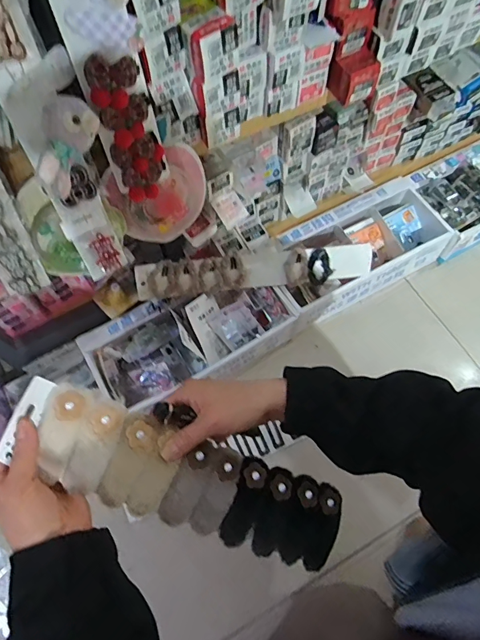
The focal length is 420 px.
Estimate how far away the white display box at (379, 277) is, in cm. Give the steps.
Edges: (300, 312), (454, 233)
Actual size ≈ 36.1 cm
Size in the image = sqrt((454 - 300)^2 + (312 - 233)^2) = 173 px
Depth = focal length * actual size / size in the image = 420 * 36.1 / 173 = 87.6 cm
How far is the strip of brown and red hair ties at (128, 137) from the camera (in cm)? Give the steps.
Edges: (97, 54), (145, 200)
Actual size ≈ 15.8 cm
Size in the image = sqrt((145 - 97)^2 + (200 - 54)^2) = 154 px
Depth = focal length * actual size / size in the image = 420 * 15.8 / 154 = 43.1 cm
